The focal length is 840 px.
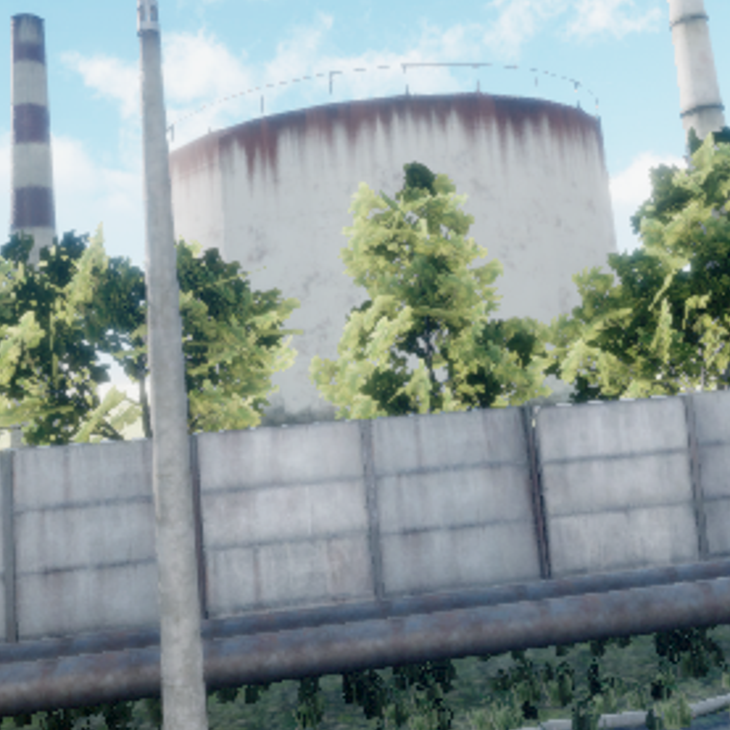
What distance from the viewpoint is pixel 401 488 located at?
48.2 feet

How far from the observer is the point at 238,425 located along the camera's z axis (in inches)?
697

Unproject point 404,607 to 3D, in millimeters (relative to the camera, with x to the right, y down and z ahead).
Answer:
(474, 3336, 12573)

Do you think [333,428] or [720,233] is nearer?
[333,428]

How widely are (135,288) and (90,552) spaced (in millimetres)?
5582

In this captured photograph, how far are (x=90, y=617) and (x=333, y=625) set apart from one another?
4.29 meters

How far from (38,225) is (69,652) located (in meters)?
64.6

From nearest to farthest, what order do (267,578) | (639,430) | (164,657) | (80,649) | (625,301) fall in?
(164,657), (80,649), (267,578), (639,430), (625,301)

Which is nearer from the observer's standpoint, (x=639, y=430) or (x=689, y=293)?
(x=639, y=430)

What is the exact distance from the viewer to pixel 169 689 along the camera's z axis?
349 inches

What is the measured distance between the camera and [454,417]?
589 inches

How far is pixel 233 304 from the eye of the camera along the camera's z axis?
16.9m

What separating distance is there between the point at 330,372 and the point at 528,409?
510 centimetres

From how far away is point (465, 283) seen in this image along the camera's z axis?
1680 centimetres

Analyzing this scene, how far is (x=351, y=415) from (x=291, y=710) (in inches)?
266

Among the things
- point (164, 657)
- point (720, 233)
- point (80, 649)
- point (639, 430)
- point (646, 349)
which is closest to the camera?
point (164, 657)

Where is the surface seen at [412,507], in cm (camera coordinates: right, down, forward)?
(71, 230, 1473)

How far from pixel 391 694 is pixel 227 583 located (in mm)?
3268

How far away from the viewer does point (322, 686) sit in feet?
43.2

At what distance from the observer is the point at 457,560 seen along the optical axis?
1489 centimetres

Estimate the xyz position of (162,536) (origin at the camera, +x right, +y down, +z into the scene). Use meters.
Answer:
(-2.16, 1.74, 8.92)

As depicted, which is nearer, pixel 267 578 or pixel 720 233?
pixel 267 578

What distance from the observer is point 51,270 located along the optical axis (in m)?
17.6
